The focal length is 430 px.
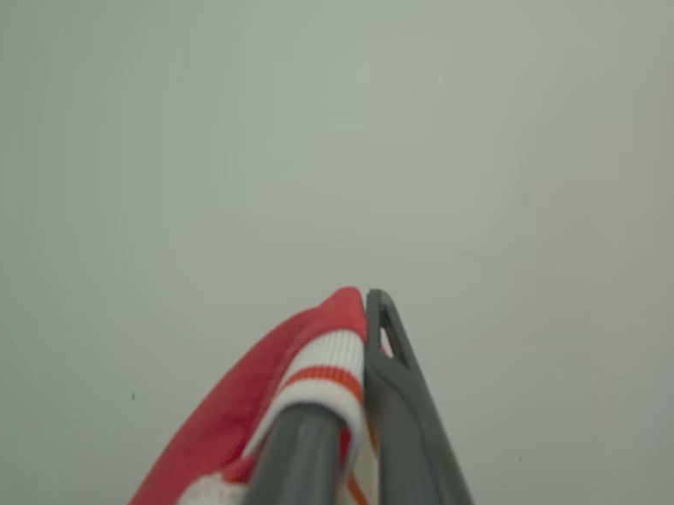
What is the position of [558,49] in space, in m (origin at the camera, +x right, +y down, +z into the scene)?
(0.286, -0.263, 0.531)

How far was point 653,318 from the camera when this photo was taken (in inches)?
21.52

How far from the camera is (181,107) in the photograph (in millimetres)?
489

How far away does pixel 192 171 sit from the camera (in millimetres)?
489

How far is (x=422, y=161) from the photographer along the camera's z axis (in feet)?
1.826

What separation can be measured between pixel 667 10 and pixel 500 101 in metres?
0.261

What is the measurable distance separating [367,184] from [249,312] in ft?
0.709

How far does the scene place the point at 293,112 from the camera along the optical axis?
520mm

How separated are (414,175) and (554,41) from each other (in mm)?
250

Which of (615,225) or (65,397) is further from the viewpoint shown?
(615,225)

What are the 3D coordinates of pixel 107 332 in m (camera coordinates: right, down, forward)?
(-0.243, 0.086, 0.460)

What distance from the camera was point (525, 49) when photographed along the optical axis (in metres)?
0.538

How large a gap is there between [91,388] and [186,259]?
16.7 cm

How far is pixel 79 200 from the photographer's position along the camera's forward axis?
0.459 meters

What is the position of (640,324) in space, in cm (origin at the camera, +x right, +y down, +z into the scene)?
(42.4, 9.9, 54.8)

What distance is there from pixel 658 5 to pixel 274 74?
0.515 meters

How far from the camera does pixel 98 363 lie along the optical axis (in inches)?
17.94

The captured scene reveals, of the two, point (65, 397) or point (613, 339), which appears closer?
point (65, 397)

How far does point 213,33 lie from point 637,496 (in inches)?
33.50

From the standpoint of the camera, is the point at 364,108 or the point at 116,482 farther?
the point at 364,108

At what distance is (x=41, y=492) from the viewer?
435 mm
